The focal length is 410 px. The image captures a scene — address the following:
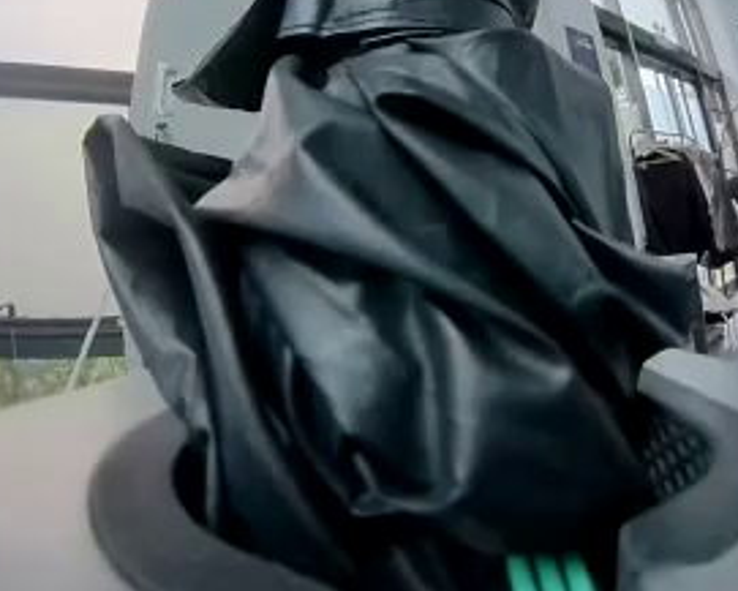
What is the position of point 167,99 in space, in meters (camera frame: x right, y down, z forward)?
(-0.413, -0.353, 0.726)

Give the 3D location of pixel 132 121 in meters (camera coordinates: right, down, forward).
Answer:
(-0.465, -0.294, 0.704)

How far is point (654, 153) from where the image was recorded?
2009 mm

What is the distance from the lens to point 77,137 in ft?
4.16

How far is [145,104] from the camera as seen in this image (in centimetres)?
71.0

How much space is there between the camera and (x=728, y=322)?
2.44m

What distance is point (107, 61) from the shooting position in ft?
4.25

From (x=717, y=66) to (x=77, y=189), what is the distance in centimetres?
668.4

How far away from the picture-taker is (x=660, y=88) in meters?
2.88

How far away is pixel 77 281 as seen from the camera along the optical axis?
4.396ft

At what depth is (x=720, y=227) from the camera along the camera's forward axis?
1.91 m

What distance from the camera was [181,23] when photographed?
0.71m

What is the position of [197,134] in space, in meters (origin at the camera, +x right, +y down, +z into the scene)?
(-0.350, -0.293, 0.760)
